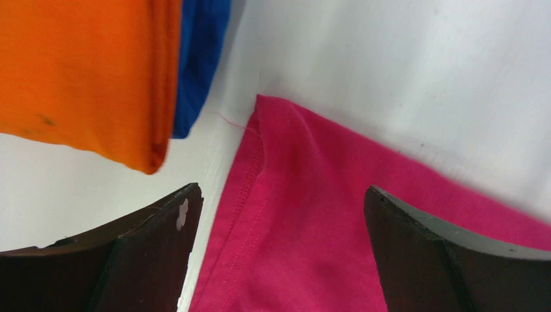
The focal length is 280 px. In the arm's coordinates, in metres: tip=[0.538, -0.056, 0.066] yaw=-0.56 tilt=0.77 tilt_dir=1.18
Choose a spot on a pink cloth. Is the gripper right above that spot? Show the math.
Pink cloth: pixel (290, 261)
Where the gripper would land: (290, 178)
Error right in the image ≈ 0.000 m
Error up in the image ≈ -0.060 m
Image right, in the arm's axes = (cos(yaw), sin(yaw)) = (cos(-0.56), sin(-0.56)) = (0.847, -0.531)
Image up, in the arm's axes = (-sin(yaw), cos(yaw)) = (0.531, 0.847)
Move = error right × image right + error up × image up = 0.000 × (0.847, -0.531) + (-0.060) × (0.531, 0.847) = (-0.032, -0.051) m
Target = tip + move = (0.538, -0.056) + (-0.032, -0.051) = (0.506, -0.107) m
Length of the move = √((-0.032)² + (-0.051)²) = 0.060 m
Lined up (within 0.02 m)? 0.060 ≥ 0.02, so no
